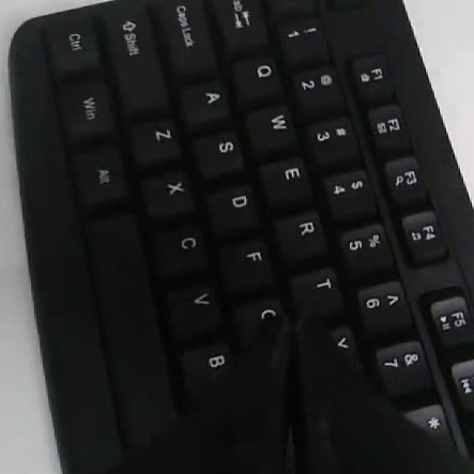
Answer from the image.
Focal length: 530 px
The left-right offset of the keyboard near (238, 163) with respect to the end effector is 0.017 m to the left.
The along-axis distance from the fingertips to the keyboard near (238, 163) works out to 0.072 m.
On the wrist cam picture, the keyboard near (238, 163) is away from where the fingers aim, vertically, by 0.035 m up.
